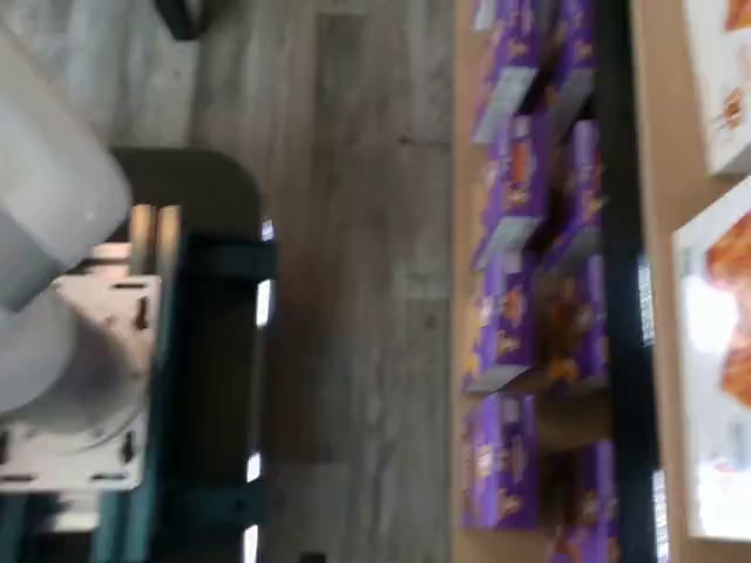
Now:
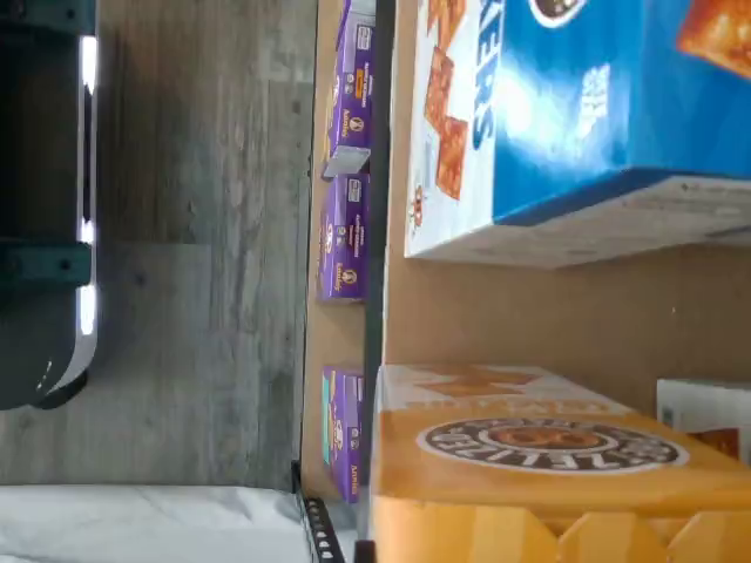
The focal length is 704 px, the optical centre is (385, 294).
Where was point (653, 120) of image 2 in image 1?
out of view
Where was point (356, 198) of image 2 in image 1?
[515, 418]
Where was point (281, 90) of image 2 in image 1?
[415, 307]
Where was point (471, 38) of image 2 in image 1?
out of view
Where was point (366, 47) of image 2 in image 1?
[516, 273]
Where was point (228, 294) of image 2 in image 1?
[366, 517]
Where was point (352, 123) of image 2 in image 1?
[507, 342]
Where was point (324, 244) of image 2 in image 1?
[476, 464]
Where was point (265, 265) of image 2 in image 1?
[403, 484]
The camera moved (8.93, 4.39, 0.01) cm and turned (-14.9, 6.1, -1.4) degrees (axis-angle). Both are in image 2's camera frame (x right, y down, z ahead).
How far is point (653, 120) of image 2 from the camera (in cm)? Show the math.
Same point in image 1: out of view, so can't triangulate
Depth by eye ≈ 12.7 cm
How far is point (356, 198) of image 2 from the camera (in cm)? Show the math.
Same point in image 1: (515, 418)
Lens distortion: small
With the camera's turn undone = (515, 418) rotated by (14.9, -6.1, 1.4) degrees = (436, 235)
Parallax in x = 436 − 356 = 80 px
Pixels from centre = 436 − 385 = 51 px
Depth = (focal length × move right − pixels from centre × move ahead) / parallax = (704 × 8.93 − 51 × 0.01) / 80 = (6286.72 − 0.51) / 80 = 6286.21 / 80 = 78.6 cm
